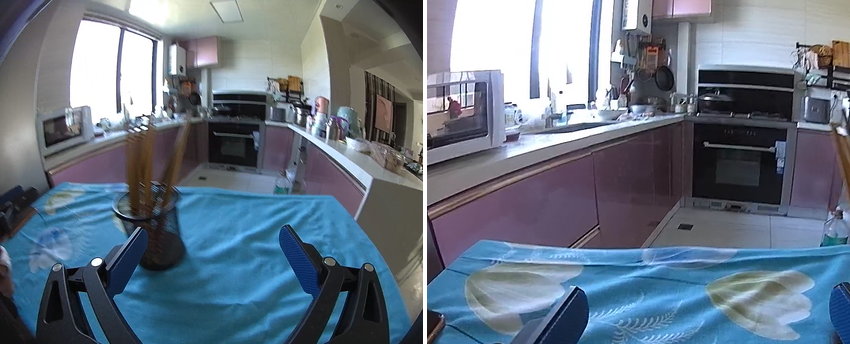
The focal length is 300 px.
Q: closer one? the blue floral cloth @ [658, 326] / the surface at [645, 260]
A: The blue floral cloth @ [658, 326] is closer to the camera.
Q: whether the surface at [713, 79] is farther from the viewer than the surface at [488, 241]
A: yes
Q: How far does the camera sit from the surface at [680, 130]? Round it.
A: Roughly 2.4 meters.
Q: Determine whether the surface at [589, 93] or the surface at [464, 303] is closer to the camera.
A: The nearer one is the surface at [464, 303].
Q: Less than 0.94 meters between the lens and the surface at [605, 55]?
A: no
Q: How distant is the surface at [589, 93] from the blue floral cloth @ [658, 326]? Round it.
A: Somewhere around 2.4 meters.
